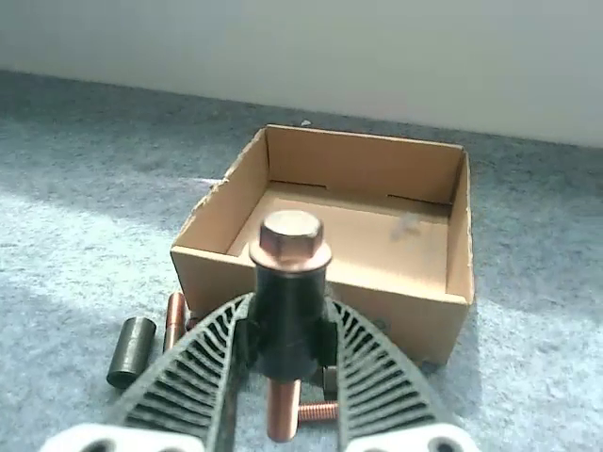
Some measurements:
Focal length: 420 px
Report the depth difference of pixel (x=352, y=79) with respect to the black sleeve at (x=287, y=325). 333 millimeters
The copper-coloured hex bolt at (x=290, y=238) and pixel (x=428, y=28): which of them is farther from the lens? pixel (x=428, y=28)
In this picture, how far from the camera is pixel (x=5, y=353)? 236 millimeters
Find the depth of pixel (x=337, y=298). 211 millimeters
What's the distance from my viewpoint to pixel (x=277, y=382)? 116 millimeters
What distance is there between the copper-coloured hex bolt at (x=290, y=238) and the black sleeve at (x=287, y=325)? 22 millimeters
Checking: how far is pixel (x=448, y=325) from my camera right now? 203 millimeters
